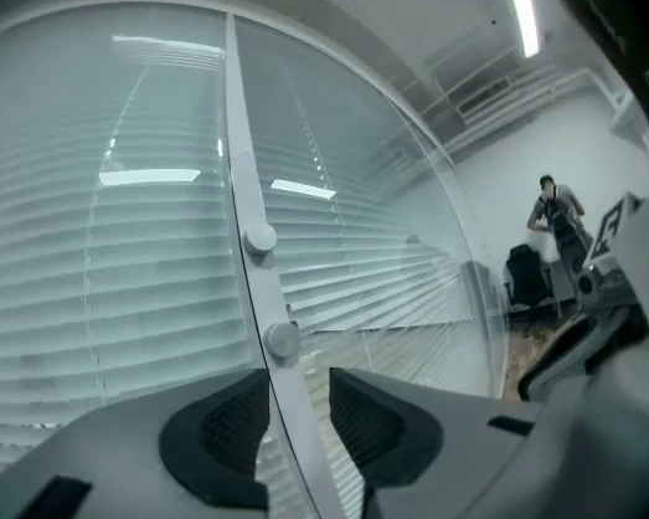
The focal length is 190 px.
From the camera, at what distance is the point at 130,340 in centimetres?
10.1

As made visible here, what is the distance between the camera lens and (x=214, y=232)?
0.182m

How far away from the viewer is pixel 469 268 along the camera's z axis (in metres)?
0.833

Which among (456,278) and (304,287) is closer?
(304,287)

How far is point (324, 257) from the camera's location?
26.7 cm

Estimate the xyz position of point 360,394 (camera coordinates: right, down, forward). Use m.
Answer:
(0.016, 0.055, 0.066)

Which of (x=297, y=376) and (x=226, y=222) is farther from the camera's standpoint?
(x=226, y=222)

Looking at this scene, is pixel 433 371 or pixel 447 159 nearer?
pixel 433 371

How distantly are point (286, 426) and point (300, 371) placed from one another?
0.053 metres

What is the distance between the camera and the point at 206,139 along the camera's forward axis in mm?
209

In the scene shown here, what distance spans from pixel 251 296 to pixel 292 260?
8.8 centimetres

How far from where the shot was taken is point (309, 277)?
0.240m

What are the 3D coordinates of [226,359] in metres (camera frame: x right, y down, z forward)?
(-0.092, 0.095, 0.148)

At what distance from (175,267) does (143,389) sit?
117mm

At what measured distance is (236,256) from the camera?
7.06 inches

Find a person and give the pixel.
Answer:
(554,212)

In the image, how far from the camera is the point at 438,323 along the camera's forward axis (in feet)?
1.425

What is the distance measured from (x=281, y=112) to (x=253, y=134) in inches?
4.88
